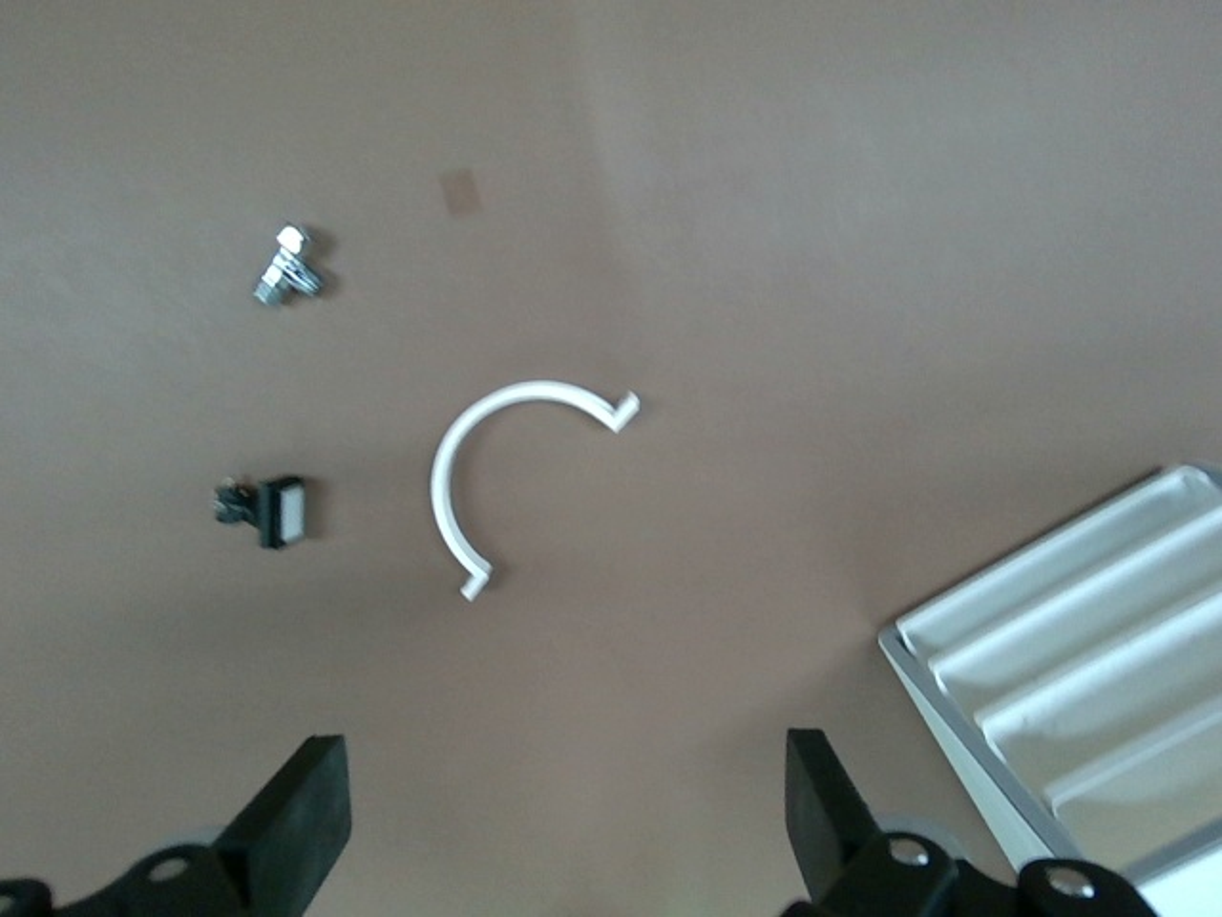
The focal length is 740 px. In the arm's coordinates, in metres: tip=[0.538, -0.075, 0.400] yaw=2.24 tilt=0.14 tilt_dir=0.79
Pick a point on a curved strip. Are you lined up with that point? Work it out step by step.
Curved strip: pixel (613, 415)
Spot straight below the gripper: (593, 426)
Error right in the picture ≈ 0.014 m
Error up in the picture ≈ 0.010 m
Picture right, in the arm's axes = (cos(yaw), sin(yaw)) = (cos(2.24), sin(2.24)) = (-0.620, 0.784)
Picture up, in the arm's axes = (-sin(yaw), cos(yaw)) = (-0.784, -0.620)
Move = error right × picture right + error up × picture up = 0.014 × (-0.620, 0.784) + 0.010 × (-0.784, -0.620) = (-0.017, 0.005) m
Goal = tip + move = (0.538, -0.075) + (-0.017, 0.005) = (0.521, -0.070) m
Length of the move = √((-0.017)² + 0.005²) = 0.018 m
Lined up (within 0.02 m)? 0.018 < 0.02, so yes
